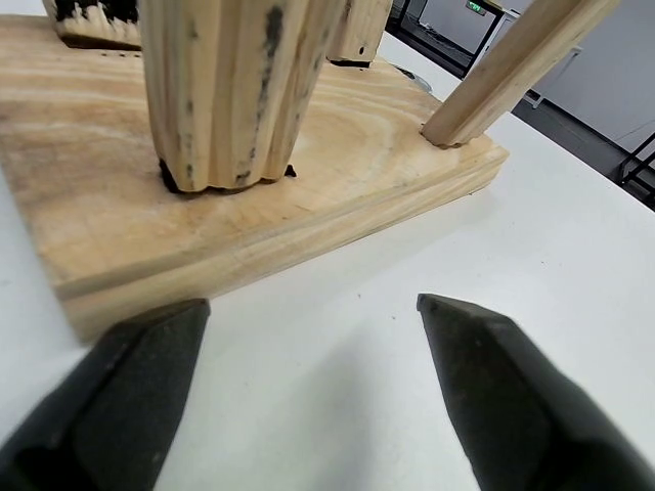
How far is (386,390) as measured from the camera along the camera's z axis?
10.7cm

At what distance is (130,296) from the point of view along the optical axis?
0.082 metres

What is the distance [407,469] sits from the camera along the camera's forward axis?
0.311 ft

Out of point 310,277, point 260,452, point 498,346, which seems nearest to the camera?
point 498,346

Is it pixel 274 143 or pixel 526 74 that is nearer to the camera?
pixel 274 143

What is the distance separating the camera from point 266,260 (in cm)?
11.2

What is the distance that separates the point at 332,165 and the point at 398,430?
0.103 metres

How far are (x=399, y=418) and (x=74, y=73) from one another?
0.174 metres

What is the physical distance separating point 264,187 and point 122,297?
2.16 inches

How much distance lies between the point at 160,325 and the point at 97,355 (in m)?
0.012

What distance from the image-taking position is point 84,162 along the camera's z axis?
0.296 ft

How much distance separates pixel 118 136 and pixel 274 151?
51 mm

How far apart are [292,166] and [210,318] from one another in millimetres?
65

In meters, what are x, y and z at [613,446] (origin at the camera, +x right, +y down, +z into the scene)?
(0.044, 0.028, 0.047)

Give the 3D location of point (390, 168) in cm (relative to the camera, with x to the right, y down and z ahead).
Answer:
(3.1, -4.7, 14.8)

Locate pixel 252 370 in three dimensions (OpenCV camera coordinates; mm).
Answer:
(-23, 33, 98)

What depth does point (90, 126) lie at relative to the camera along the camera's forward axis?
0.330 ft

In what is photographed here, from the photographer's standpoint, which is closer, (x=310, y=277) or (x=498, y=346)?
(x=498, y=346)

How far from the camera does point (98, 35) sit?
0.133 metres

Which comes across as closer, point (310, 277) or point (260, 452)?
point (260, 452)

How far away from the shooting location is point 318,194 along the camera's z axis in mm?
117

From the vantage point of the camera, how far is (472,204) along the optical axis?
209 millimetres

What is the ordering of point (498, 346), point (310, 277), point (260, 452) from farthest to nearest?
1. point (310, 277)
2. point (260, 452)
3. point (498, 346)
